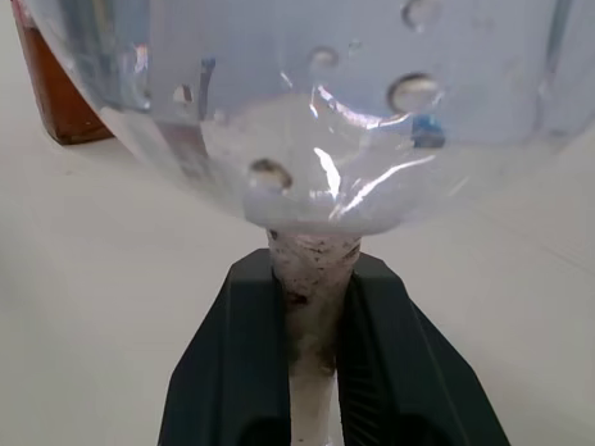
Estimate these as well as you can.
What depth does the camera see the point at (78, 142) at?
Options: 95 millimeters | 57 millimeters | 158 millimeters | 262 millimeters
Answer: 262 millimeters
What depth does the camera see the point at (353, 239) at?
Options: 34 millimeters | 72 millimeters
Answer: 72 millimeters
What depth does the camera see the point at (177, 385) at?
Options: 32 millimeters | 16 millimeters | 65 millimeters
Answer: 65 millimeters
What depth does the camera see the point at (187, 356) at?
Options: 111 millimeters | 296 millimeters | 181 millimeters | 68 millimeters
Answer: 68 millimeters
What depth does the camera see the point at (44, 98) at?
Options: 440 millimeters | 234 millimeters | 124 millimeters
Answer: 234 millimeters
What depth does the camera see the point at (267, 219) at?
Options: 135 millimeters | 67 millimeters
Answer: 67 millimeters
